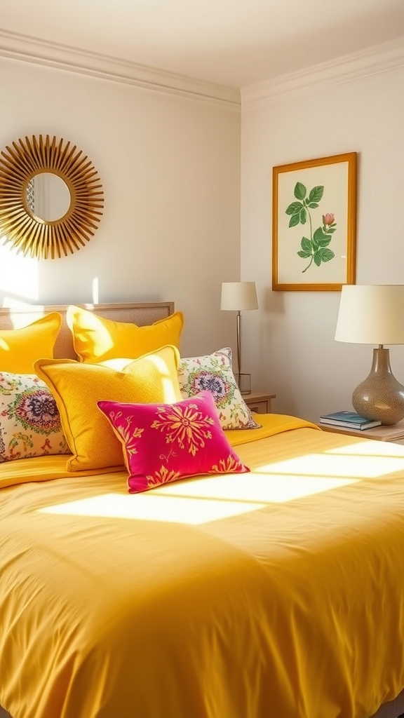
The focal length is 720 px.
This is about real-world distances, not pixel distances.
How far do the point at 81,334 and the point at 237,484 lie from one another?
1.39 meters

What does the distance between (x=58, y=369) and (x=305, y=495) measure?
1079mm

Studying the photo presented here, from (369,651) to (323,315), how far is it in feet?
8.21

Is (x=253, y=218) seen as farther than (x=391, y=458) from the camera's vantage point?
Yes

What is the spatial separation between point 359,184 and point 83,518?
2541 millimetres

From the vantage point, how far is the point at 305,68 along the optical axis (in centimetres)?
401

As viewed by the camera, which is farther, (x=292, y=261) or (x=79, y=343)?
(x=292, y=261)

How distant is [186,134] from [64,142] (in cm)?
85

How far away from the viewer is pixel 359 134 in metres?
3.86

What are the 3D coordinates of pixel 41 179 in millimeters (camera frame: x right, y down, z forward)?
(-818, -914, 3668)

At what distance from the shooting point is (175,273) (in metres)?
4.30

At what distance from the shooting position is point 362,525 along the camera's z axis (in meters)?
2.06

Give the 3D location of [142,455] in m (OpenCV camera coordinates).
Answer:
(-0.21, 0.33, 2.49)

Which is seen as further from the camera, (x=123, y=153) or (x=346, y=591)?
(x=123, y=153)

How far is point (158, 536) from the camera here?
196cm

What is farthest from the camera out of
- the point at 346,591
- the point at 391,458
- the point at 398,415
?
the point at 398,415

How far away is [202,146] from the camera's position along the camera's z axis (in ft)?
14.3

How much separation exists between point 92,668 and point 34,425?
142cm

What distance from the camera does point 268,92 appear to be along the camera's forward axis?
4285mm

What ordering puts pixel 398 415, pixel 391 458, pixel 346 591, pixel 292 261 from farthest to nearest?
pixel 292 261, pixel 398 415, pixel 391 458, pixel 346 591

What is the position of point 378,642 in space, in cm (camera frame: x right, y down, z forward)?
(47, 75, 190)

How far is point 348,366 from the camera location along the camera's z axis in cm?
405

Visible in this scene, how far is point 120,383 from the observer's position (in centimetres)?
284
